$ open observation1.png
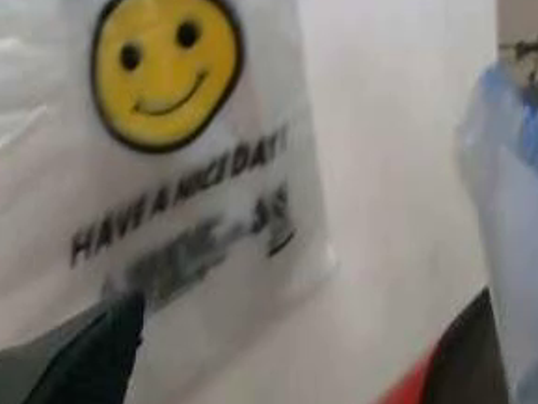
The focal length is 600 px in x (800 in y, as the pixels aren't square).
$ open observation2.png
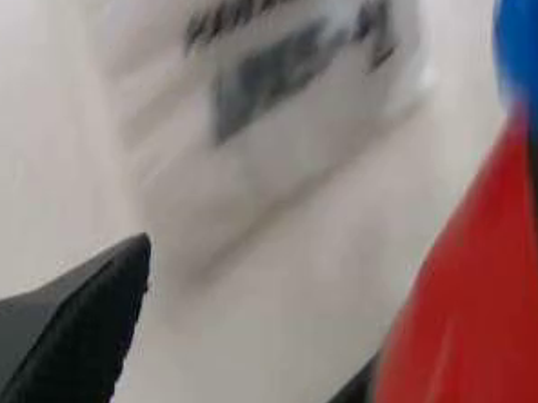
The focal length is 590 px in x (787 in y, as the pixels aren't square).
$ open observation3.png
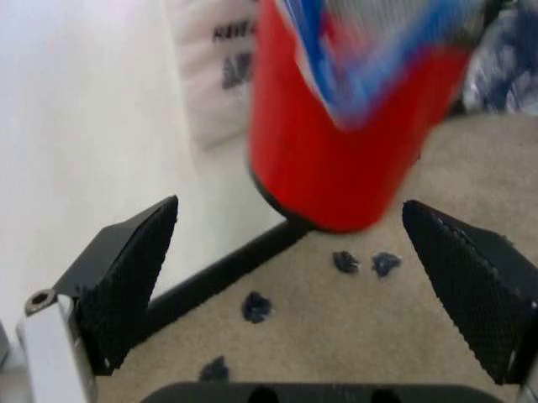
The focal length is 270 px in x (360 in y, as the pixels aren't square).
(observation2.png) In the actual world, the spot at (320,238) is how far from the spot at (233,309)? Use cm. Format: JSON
{"result_cm": 9.1}

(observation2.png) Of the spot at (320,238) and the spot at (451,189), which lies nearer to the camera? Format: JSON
{"result": "spot at (320,238)"}

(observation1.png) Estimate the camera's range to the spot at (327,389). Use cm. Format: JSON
{"result_cm": 60.7}

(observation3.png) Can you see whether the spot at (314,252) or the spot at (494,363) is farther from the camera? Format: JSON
{"result": "spot at (314,252)"}

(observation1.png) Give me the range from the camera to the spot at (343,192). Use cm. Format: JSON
{"result_cm": 58.7}

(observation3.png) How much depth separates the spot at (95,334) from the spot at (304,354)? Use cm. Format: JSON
{"result_cm": 36.0}

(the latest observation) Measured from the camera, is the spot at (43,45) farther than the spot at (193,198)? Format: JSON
{"result": false}

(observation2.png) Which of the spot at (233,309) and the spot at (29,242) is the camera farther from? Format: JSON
{"result": "spot at (233,309)"}

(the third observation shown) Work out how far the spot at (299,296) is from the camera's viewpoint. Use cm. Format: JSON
{"result_cm": 51.0}

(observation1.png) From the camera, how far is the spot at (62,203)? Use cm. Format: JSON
{"result_cm": 38.9}

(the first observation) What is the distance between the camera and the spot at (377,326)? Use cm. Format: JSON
{"result_cm": 65.2}

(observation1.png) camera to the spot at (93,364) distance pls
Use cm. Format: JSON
{"result_cm": 10.4}

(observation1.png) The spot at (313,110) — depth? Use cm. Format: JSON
{"result_cm": 55.2}

